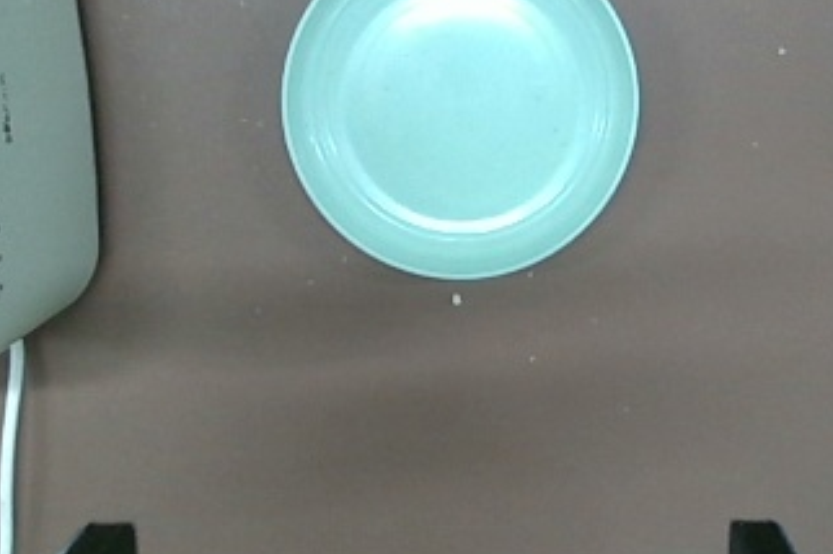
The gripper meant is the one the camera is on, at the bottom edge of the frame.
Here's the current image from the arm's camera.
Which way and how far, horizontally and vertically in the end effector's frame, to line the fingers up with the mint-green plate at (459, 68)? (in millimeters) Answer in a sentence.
It's 14 millimetres to the left and 80 millimetres up.
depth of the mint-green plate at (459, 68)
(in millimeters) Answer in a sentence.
Its depth is about 575 millimetres.
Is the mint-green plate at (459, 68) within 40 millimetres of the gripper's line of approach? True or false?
False.
